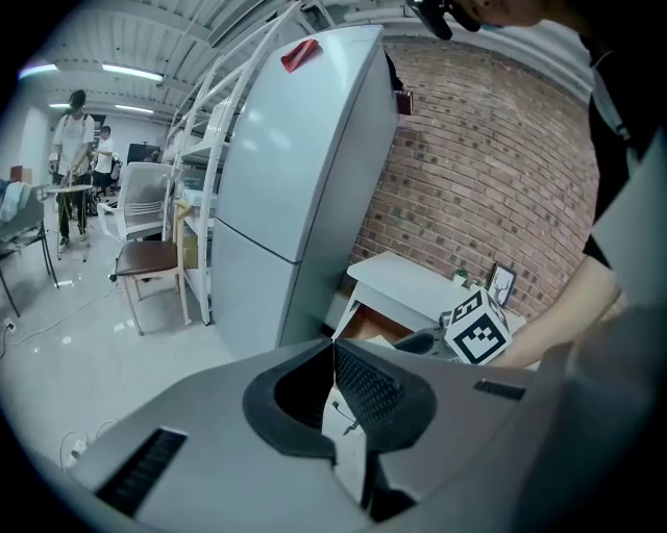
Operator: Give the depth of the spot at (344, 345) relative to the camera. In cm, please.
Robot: 9.6 cm
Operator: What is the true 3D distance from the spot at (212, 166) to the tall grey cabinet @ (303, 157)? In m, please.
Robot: 0.483 m
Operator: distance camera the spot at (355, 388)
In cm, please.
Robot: 8.1 cm
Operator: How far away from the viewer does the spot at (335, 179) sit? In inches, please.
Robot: 17.1 in
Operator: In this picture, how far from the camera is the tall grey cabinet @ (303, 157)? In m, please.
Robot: 0.362 m
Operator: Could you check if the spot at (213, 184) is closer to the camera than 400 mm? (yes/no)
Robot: no
